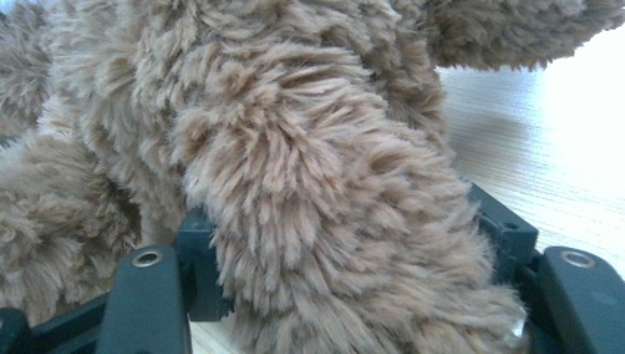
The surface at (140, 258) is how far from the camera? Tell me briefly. Maybe 7.0 cm.
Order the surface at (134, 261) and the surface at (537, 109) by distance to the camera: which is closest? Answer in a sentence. The surface at (134, 261) sits closer.
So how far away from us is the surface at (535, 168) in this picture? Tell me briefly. About 14.8 cm.
